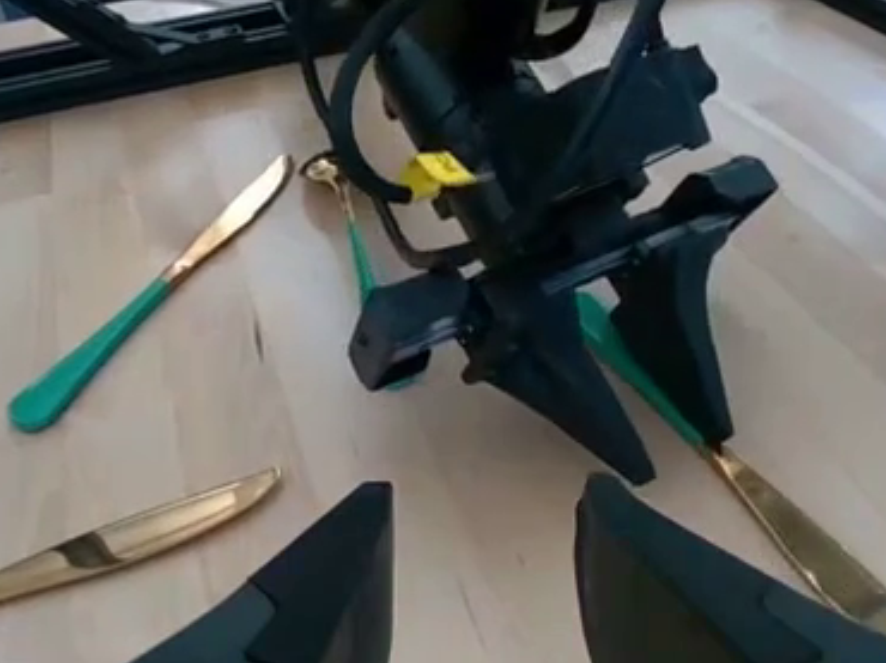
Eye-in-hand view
> What do the fingertips have to move, sideways, up/down and forward/back, to reach the green-handled knife seen at (123,544)? A rough figure will do.
left 5 inches, down 4 inches, forward 6 inches
> Relative to the gripper, how far over to the left or right is the slim green handle seen at (44,400)? A rough figure will do.
left 7 inches
> how much further does the gripper need to advance to be level with the slim green handle seen at (44,400)
A rough figure will do.
8 inches
